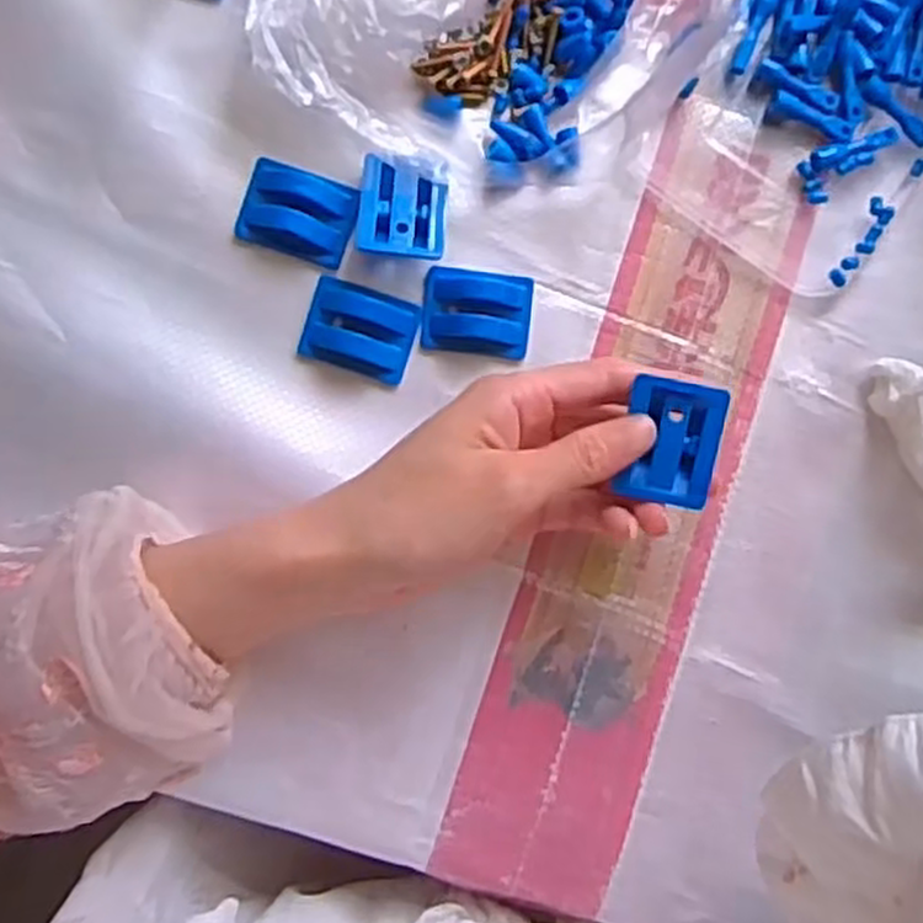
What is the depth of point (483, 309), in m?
0.384
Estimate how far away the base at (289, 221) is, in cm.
37.8
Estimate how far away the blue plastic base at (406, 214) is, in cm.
37.7
